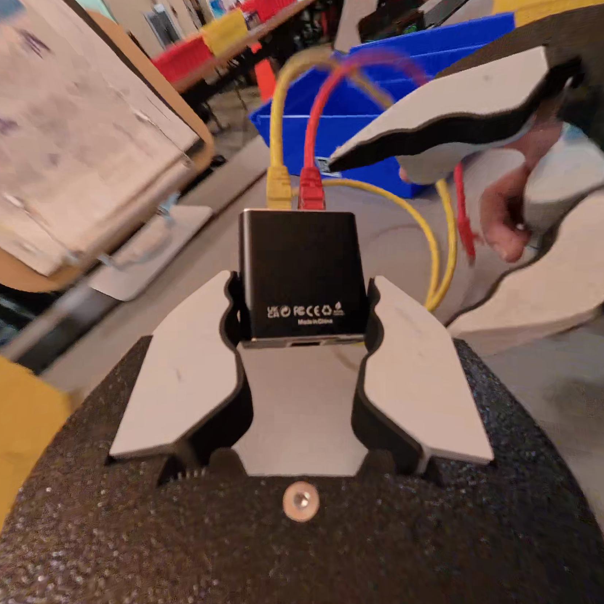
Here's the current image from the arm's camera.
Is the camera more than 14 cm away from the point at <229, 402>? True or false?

False

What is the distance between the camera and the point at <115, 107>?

Around 39.5 cm

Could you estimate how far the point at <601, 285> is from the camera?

Around 9.0 cm

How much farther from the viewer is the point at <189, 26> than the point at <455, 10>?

Around 420.2 cm

